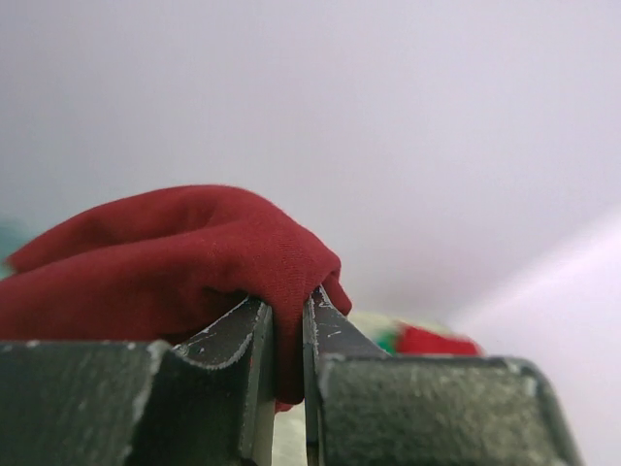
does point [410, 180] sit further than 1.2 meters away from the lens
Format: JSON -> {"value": false}
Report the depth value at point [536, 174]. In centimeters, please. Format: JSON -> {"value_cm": 65.4}
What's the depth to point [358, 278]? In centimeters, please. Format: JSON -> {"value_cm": 81.8}
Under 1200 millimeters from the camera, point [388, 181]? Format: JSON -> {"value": true}
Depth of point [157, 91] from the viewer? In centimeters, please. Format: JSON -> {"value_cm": 42.8}
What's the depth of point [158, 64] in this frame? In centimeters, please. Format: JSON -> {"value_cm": 40.5}
